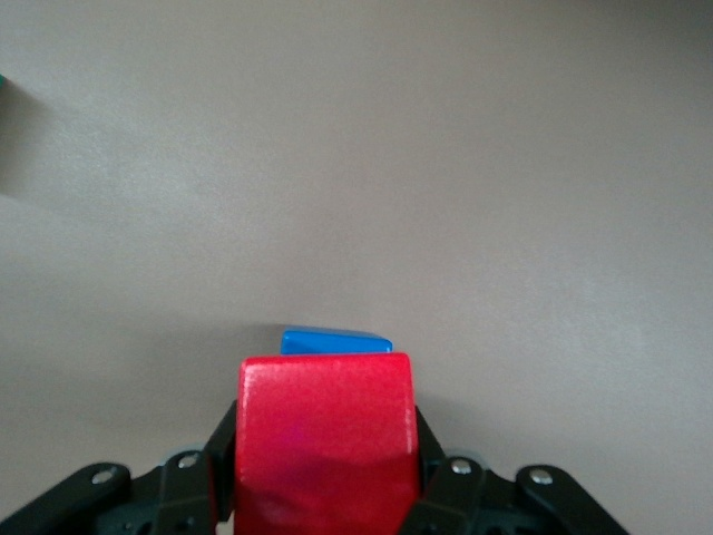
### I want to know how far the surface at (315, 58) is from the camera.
245 millimeters

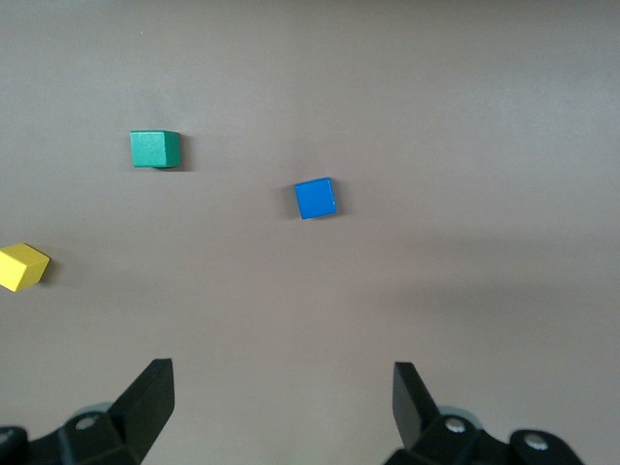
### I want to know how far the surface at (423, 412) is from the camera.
115 millimeters

